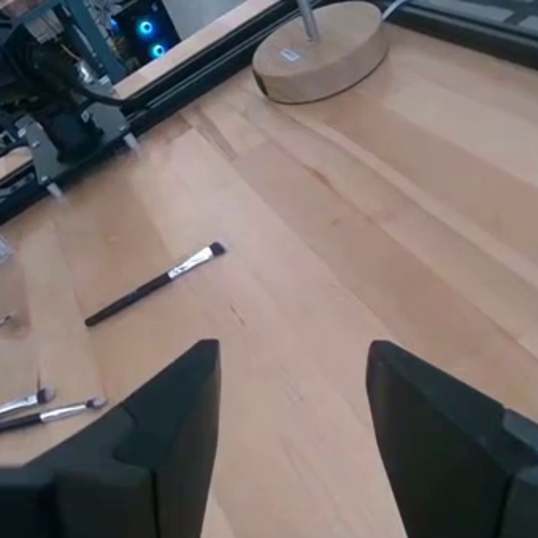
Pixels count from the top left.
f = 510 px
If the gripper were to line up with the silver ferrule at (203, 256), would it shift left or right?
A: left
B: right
A
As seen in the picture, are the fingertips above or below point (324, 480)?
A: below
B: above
B
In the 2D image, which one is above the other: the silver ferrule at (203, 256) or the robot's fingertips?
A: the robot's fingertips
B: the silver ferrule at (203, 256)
B
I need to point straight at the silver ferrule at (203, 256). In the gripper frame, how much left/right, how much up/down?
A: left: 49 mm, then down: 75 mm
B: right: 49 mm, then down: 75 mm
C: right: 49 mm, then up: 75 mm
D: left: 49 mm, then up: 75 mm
A
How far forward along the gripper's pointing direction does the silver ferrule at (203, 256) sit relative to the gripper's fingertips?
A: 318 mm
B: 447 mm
A
